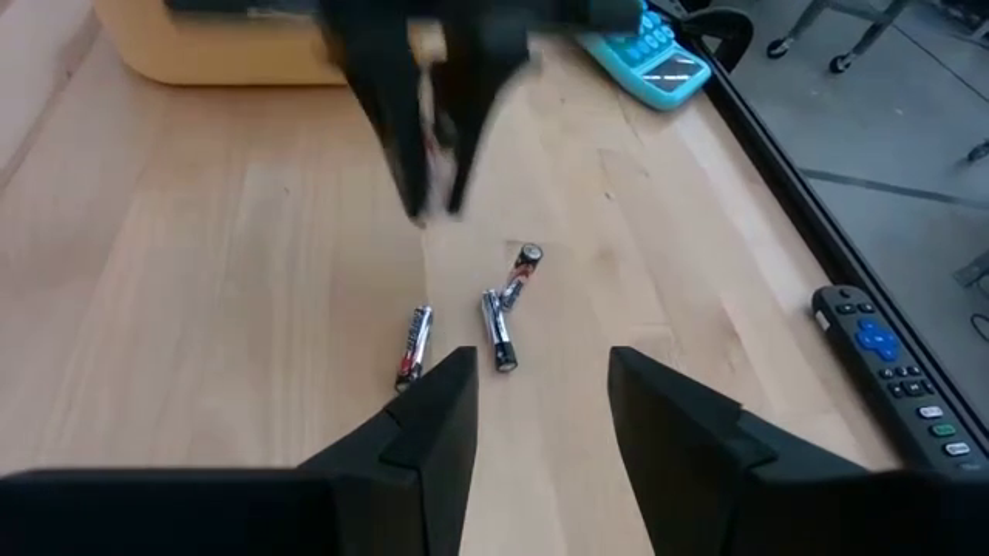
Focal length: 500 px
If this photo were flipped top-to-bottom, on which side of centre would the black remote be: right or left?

right

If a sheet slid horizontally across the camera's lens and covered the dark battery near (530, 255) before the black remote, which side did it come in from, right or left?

left

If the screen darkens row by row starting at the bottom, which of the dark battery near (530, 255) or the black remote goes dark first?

the black remote

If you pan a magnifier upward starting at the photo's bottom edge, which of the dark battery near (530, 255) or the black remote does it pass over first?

the black remote

